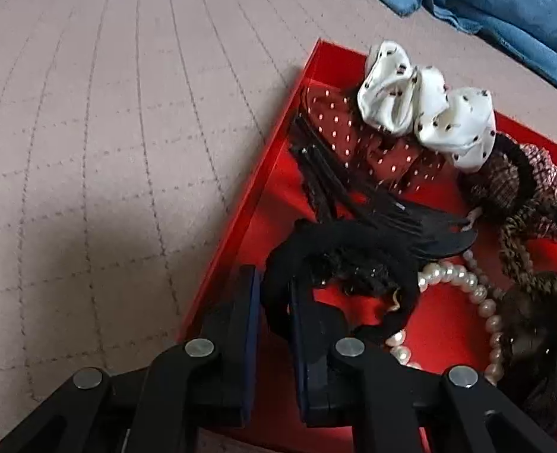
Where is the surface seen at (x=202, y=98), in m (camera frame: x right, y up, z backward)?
(-0.049, 0.081, -0.218)

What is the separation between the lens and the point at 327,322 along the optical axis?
0.096 metres

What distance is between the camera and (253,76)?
24.1 cm

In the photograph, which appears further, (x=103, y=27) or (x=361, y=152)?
(x=103, y=27)

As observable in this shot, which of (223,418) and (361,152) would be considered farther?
(361,152)

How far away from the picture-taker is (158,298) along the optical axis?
140 mm

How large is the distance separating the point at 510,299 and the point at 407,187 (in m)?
0.080

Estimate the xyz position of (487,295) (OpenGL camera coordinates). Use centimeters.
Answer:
(10.6, -3.8, -16.2)

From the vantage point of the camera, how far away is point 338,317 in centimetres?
9.8

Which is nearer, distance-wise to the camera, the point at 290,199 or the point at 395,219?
the point at 395,219

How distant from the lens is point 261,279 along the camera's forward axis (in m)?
0.120

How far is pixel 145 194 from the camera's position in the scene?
0.168 m

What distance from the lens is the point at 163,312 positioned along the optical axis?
0.450 feet

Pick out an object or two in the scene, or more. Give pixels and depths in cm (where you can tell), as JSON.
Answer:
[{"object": "black hair tie", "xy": [341, 258]}, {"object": "pink bedspread", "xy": [70, 115], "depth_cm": 19.1}, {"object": "pearl bracelet", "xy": [468, 288]}]

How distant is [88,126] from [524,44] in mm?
558

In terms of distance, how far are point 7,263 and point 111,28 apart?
0.749ft

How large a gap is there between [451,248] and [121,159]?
0.552 feet

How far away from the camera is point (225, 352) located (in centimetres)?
8.4
